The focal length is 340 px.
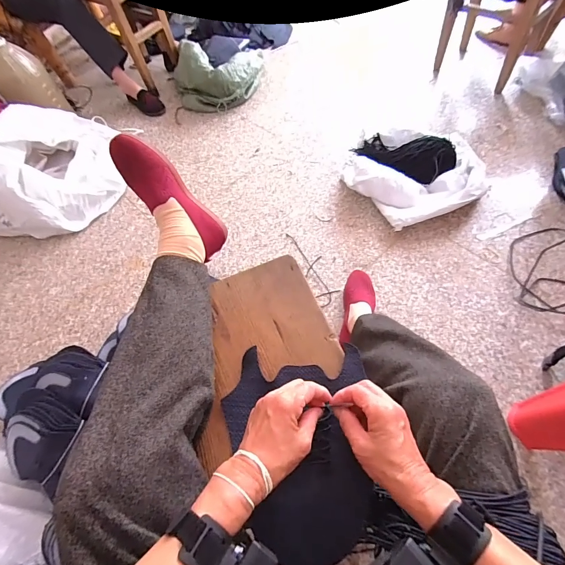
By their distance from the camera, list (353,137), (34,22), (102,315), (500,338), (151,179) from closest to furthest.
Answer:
1. (151,179)
2. (500,338)
3. (102,315)
4. (353,137)
5. (34,22)

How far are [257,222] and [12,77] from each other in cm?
101.5

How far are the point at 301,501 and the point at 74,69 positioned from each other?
2018 millimetres

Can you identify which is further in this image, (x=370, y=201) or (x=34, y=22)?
(x=34, y=22)

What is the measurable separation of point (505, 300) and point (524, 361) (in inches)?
6.56

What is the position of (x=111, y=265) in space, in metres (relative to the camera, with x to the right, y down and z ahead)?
(-0.546, -0.056, 1.073)

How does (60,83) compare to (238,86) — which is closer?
(238,86)

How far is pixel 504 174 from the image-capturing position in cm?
113.1

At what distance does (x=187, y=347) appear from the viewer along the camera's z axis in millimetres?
431

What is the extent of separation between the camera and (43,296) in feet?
3.357

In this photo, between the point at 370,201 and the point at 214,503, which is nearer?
the point at 214,503

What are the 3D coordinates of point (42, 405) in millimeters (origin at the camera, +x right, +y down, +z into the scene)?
(-501, 257, 700)

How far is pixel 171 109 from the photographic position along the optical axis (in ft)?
4.738

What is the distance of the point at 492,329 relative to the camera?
876 mm

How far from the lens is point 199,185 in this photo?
3.996ft

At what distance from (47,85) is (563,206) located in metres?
1.847

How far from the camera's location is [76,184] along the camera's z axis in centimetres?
114.8

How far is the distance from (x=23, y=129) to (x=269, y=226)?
912 millimetres

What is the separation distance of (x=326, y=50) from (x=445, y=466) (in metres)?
1.819

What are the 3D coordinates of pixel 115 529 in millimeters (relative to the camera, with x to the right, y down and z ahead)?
(-152, 226, 307)

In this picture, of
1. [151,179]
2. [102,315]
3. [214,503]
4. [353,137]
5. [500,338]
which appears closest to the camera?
[214,503]

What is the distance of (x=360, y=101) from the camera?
139.8 cm

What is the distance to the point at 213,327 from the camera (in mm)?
507
